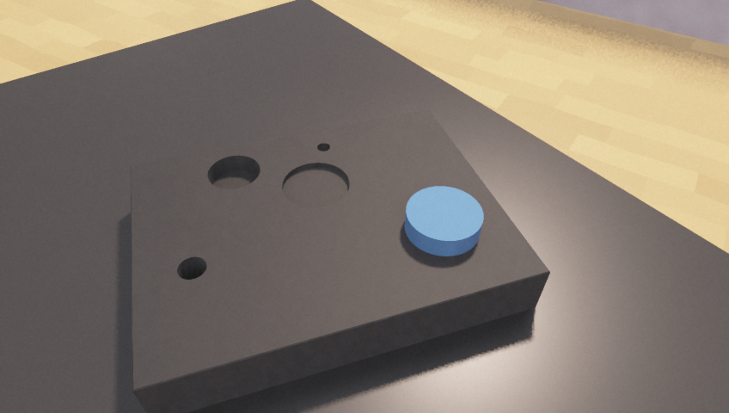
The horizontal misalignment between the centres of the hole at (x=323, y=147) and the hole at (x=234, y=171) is 5 cm.
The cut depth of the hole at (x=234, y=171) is 1 cm.
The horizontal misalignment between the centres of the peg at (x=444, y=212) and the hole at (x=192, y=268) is 12 cm.
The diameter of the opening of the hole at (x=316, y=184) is 4 cm.
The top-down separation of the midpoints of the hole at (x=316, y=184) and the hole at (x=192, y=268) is 8 cm.
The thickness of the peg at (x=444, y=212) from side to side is 4 cm.
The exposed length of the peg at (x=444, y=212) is 1 cm.
